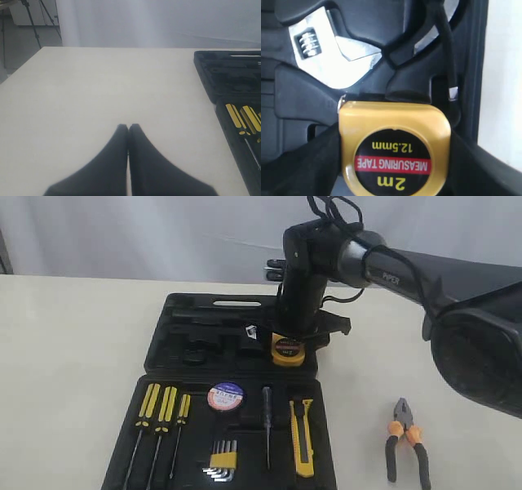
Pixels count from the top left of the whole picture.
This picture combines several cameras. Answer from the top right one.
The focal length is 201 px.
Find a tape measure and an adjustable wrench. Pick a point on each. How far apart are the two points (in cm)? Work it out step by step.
Tape measure: at (393, 151), depth: about 9.6 cm
Adjustable wrench: at (322, 53), depth: about 11.4 cm
Gap across the image: about 6.4 cm
Depth gap = 11.4 - 9.6 = 1.8 cm
Straight-line distance = sqrt(gap across the image^2 + depth gap^2) = sqrt(6.4^2 + 1.8^2) = 6.6 cm
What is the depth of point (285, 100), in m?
0.120
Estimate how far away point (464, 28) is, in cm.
10.6
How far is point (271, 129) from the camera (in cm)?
14.2
